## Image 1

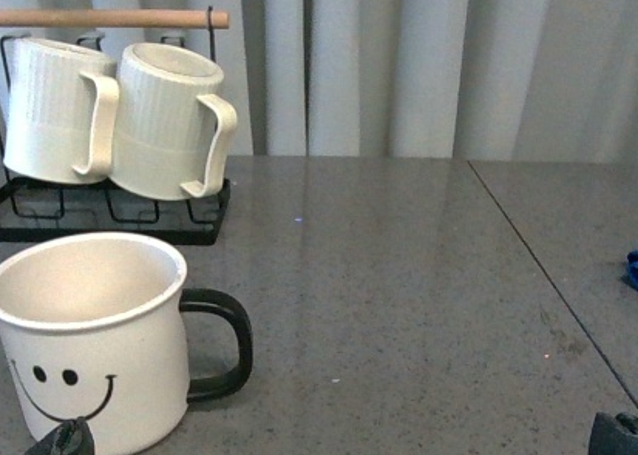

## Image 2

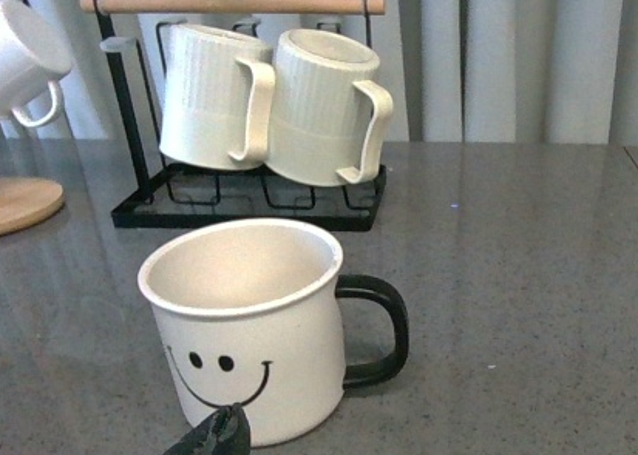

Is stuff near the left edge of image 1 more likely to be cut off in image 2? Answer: No.
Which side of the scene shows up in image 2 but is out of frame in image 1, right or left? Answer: Left.
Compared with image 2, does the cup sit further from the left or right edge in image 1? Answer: Right.
